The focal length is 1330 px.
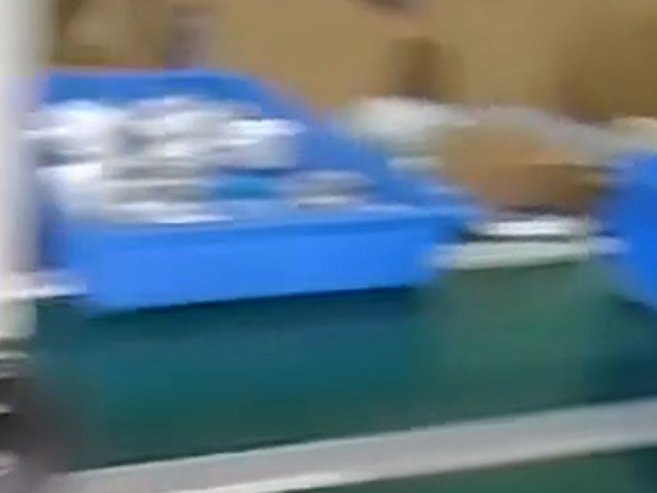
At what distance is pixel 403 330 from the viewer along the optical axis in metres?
1.255

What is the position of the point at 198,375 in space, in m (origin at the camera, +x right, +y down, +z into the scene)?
(-0.118, 0.117, 1.203)

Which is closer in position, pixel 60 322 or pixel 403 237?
pixel 60 322

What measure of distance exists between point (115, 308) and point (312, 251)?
8.00 inches

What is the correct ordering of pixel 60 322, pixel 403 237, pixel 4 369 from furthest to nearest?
pixel 403 237 > pixel 60 322 > pixel 4 369

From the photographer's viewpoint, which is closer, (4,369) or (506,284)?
(4,369)

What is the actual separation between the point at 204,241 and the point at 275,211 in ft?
0.281

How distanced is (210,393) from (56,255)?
190 millimetres

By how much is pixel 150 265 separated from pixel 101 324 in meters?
0.071

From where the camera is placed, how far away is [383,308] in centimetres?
125.3

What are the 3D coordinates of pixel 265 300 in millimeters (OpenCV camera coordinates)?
(-58, 50, 1217)

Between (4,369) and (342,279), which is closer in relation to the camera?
(4,369)

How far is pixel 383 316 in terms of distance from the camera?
125.3cm

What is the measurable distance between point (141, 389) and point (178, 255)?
126 mm

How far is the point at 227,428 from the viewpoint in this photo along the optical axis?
121.7 centimetres

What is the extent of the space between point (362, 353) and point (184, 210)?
0.705 ft

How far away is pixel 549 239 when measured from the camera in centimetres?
128.5

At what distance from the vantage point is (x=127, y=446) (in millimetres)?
1171

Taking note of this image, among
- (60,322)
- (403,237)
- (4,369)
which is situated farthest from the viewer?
(403,237)

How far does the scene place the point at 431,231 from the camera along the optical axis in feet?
4.153

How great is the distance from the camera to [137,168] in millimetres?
1359

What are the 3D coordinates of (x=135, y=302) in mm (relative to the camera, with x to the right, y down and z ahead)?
(-168, 49, 1147)

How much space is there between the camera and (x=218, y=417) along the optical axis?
1.212 metres
